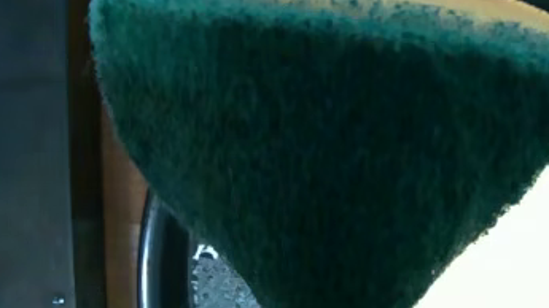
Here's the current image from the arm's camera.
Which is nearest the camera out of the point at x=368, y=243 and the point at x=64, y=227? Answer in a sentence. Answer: Measured from the camera, the closer of the point at x=368, y=243 and the point at x=64, y=227 is the point at x=368, y=243.
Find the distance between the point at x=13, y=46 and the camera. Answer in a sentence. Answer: In camera coordinates, the point at x=13, y=46 has a depth of 22.1 centimeters.
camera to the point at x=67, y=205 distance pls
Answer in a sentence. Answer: The point at x=67, y=205 is at a depth of 23.2 centimeters.
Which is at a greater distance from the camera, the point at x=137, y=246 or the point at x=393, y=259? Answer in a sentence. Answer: Of the point at x=137, y=246 and the point at x=393, y=259, the more distant from the viewpoint is the point at x=137, y=246.
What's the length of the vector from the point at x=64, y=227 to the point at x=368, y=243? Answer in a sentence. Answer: Measured in 3D, the distance from the point at x=64, y=227 to the point at x=368, y=243 is 19.7 centimeters.
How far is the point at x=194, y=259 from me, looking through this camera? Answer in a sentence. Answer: The estimated depth of the point at x=194, y=259 from the camera is 23.4 centimeters.
